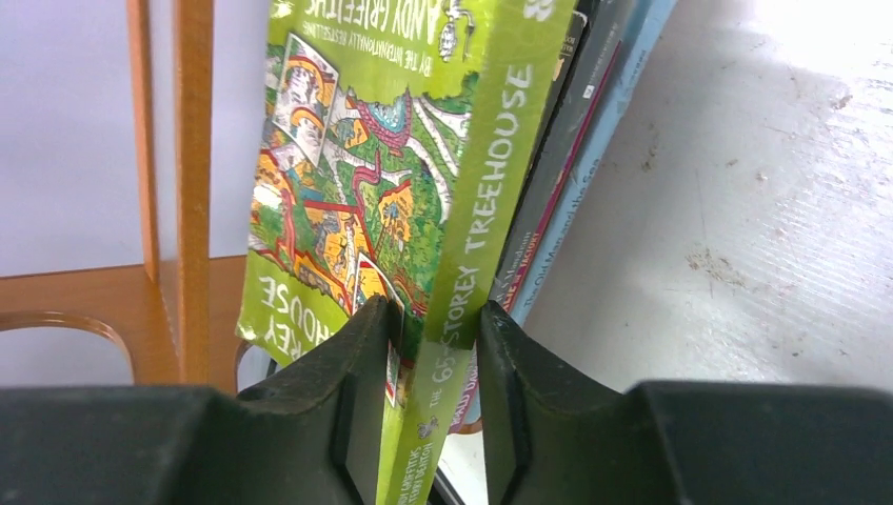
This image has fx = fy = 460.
### Which direction would be a mistaken instruction for sliding from the dark book at (562, 138) over to the green book at (421, 158) in this image, right or left?
right

### Suppose the picture is rotated 180 degrees. Which side of the gripper would the dark book at (562, 138) then be on, left or right?
left

